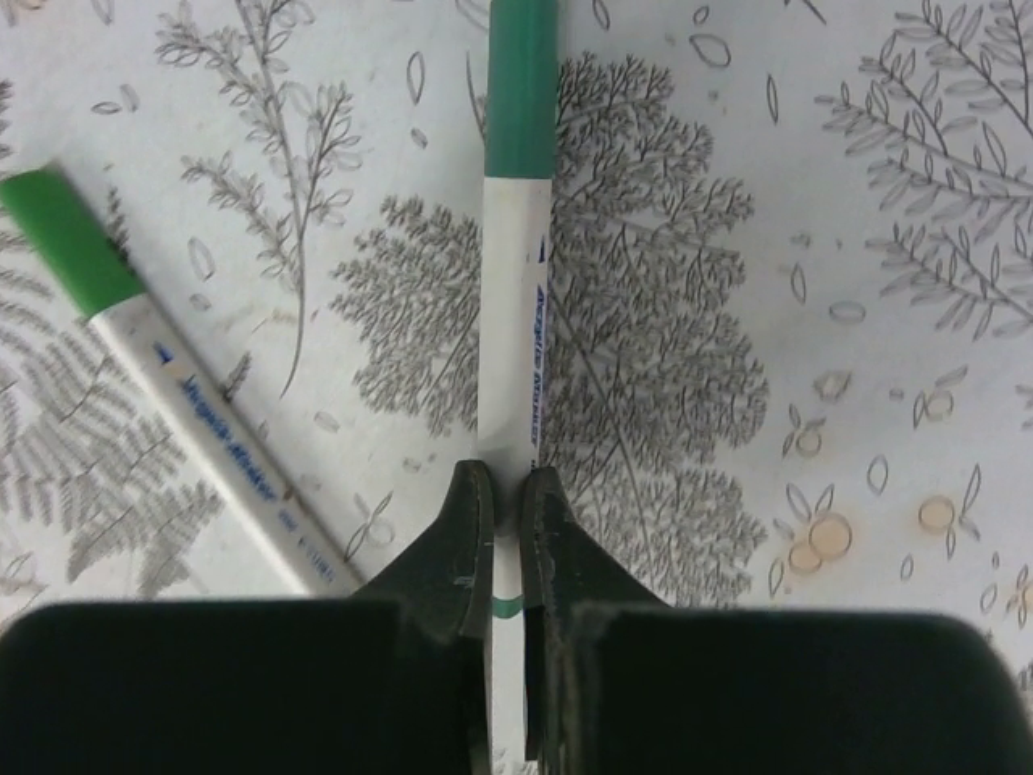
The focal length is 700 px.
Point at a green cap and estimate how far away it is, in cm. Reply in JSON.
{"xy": [60, 226], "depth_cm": 14.0}
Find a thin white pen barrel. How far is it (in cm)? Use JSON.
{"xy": [136, 331], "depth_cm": 14.4}
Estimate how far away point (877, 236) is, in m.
0.141
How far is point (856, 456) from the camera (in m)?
0.155
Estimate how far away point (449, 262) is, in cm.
14.6
